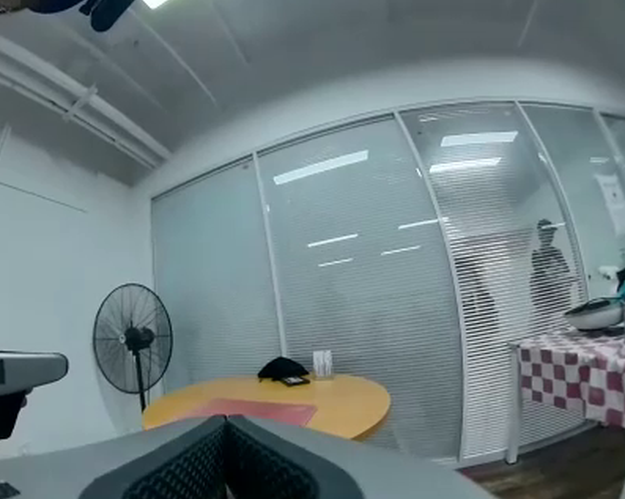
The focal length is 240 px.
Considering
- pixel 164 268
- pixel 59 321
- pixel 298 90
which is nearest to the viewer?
pixel 59 321

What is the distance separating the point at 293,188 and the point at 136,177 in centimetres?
167.3

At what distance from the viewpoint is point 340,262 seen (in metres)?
1.536

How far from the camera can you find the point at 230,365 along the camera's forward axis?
1.431m

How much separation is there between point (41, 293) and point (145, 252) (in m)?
0.953

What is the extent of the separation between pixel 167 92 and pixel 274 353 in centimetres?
278.7

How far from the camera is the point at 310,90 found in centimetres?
193.6

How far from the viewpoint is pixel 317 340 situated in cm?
141.9

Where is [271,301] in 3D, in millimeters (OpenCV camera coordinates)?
(-258, 336, 1525)

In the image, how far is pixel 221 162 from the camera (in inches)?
72.83

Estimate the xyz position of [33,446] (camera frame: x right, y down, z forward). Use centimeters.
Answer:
(-147.0, 106.2, 41.6)

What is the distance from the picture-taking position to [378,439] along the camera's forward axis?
1.209 metres

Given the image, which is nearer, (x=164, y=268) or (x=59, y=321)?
(x=59, y=321)

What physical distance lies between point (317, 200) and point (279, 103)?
0.991 metres

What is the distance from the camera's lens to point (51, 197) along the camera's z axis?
1079 mm

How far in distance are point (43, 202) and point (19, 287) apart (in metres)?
0.671

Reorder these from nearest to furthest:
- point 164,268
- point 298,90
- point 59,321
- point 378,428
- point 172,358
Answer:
point 378,428
point 59,321
point 172,358
point 164,268
point 298,90

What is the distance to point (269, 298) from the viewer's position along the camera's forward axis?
153.3cm

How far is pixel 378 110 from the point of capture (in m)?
1.772

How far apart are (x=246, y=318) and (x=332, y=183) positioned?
108.7cm

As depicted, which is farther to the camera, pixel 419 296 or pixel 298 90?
pixel 298 90

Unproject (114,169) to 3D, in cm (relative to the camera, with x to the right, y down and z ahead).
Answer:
(-181.7, -89.5, 178.8)

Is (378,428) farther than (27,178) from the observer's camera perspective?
No
